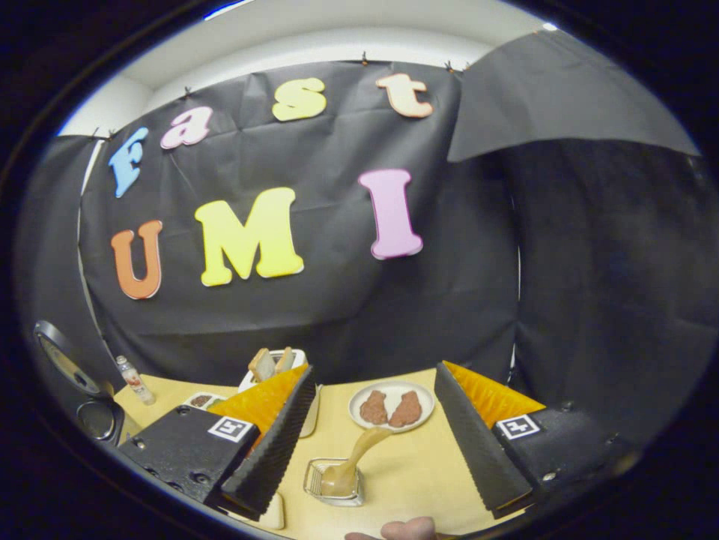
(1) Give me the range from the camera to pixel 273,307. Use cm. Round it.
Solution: 74 centimetres
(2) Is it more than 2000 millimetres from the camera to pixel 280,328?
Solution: no
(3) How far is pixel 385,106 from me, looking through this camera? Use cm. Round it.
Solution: 72 centimetres
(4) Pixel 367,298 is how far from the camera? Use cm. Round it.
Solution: 76 centimetres
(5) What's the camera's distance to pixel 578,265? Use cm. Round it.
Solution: 48 centimetres
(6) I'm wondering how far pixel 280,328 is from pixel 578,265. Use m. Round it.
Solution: 0.95 metres
